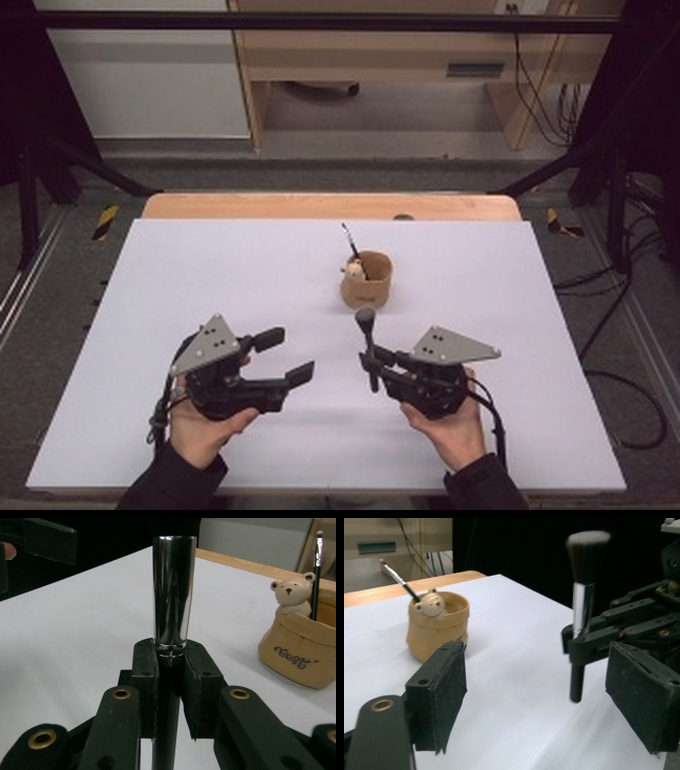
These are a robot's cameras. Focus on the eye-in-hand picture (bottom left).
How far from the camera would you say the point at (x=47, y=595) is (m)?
0.437 metres
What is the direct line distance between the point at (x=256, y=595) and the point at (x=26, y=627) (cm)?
38.5 centimetres
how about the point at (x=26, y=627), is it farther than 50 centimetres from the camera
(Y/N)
N
